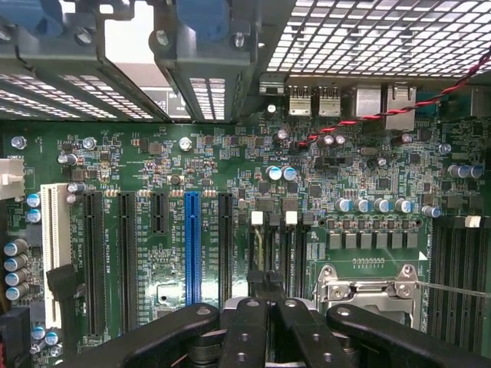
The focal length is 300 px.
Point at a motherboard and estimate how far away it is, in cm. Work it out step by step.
Position in the image: (163, 212)
Opposite edges: (15, 245), (480, 215)
Apparent span = √((480 − 15)² + (245 − 215)²) = 466 px
Actual span ≈ 30.1 cm
Distance from the camera = focal length × actual span / apparent span = 300 × 30.1 / 466 = 19.4 cm
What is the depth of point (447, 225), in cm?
19.0
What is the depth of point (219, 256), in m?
0.192
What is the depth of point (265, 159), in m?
0.193
